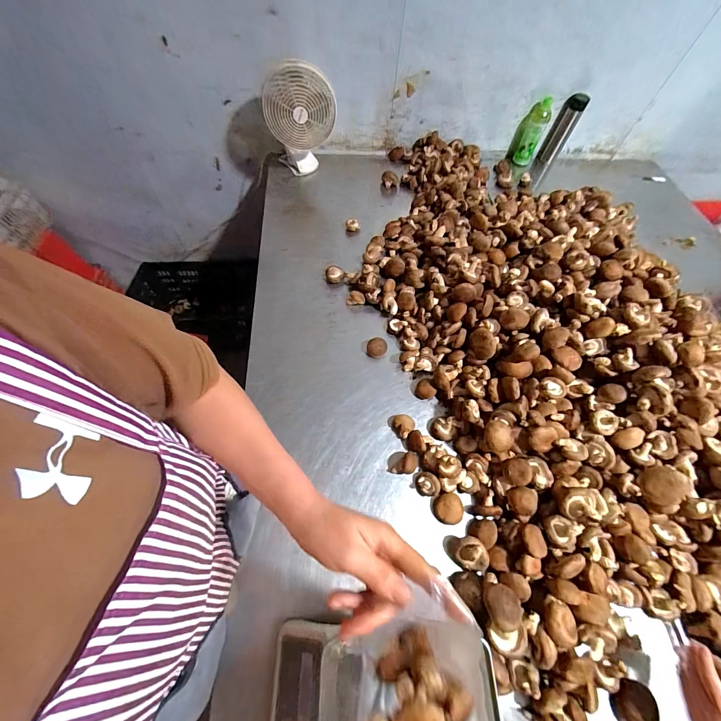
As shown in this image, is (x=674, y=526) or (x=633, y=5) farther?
(x=633, y=5)

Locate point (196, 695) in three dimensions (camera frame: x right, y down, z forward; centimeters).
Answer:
(-20.0, 41.0, 39.1)

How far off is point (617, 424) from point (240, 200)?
142.4cm

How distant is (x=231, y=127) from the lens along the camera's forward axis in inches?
43.20

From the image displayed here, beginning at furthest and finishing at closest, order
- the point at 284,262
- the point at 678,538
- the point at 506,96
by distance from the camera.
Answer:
the point at 506,96, the point at 284,262, the point at 678,538

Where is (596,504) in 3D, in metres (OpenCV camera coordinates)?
(0.394, 0.241, 0.533)

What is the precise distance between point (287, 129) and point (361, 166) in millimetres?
325

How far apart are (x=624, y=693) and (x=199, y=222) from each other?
177.9 cm

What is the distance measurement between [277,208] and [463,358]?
2.470 ft

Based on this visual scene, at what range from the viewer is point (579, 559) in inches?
20.71

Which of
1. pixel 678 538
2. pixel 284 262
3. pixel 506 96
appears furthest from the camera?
pixel 506 96

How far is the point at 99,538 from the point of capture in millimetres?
215

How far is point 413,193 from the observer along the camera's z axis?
109.0 cm

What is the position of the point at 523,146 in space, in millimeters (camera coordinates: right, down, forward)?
(575, -753, 1125)

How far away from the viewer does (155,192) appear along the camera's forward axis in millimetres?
1224

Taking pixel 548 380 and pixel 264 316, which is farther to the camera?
pixel 264 316

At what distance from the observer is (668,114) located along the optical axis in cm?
112.6

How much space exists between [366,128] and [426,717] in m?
1.405

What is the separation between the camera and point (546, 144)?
1.157m

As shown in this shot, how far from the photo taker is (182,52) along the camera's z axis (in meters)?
0.913

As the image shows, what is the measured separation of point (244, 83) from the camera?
96.8cm

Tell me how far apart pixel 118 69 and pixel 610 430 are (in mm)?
1584
